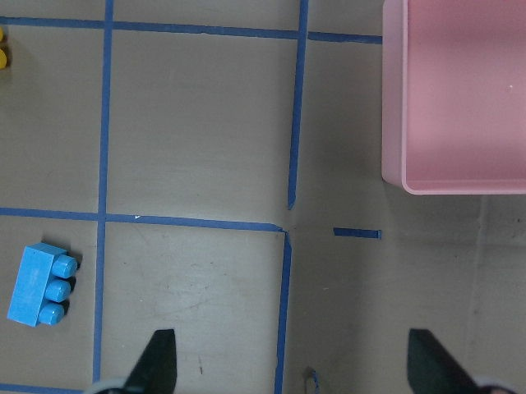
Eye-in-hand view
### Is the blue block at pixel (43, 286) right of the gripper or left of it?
left

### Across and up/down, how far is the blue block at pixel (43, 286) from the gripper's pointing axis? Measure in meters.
left 0.285 m and down 0.083 m

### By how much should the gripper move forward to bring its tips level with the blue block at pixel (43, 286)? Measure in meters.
0.293 m

